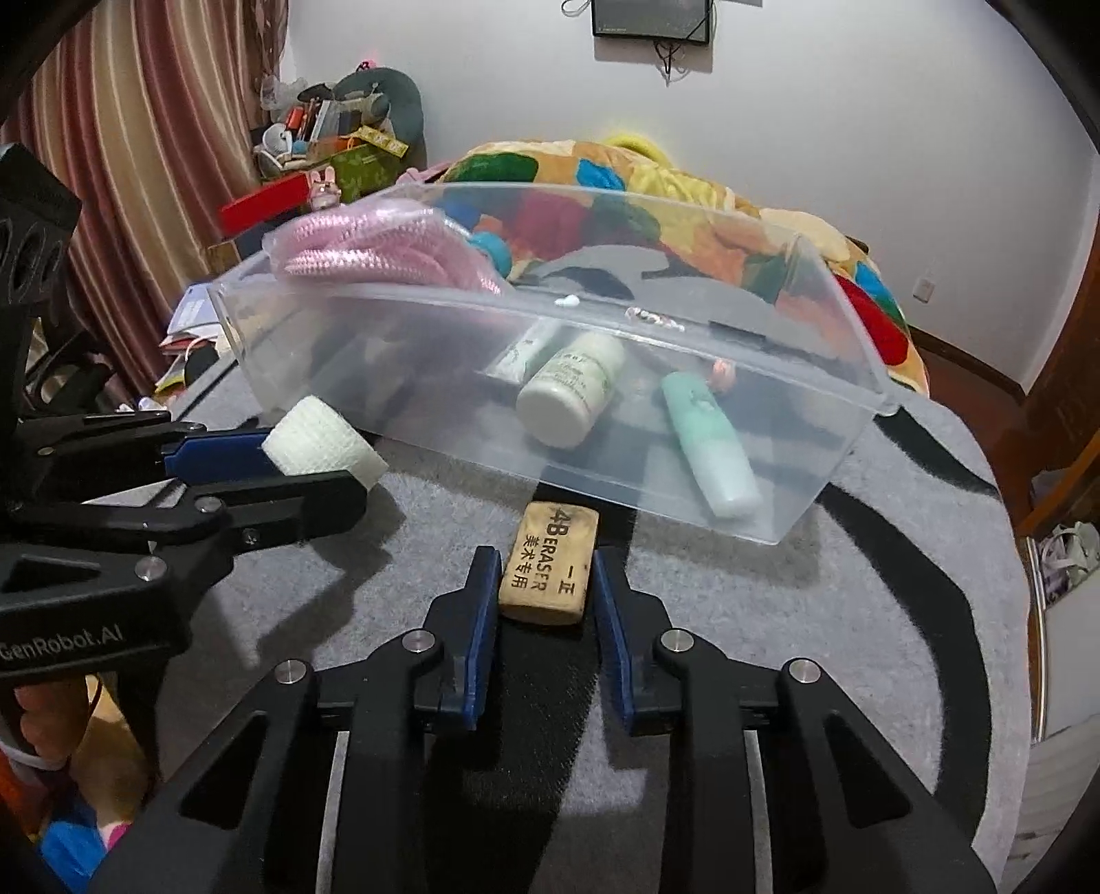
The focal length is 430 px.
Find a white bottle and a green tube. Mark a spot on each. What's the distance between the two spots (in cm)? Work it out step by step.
White bottle: at (571, 389), depth ~ 11.7 cm
Green tube: at (712, 448), depth ~ 11.3 cm
Offset in the image plane ~ 4.3 cm
Depth offset = 11.7 - 11.3 = 0.4 cm
Distance = sqrt(offset in the image plane**2 + depth offset**2) = sqrt(4.3**2 + 0.4**2) = 4.3 cm
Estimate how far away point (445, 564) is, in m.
0.134
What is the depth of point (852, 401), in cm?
8.2
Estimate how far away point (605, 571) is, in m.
0.107
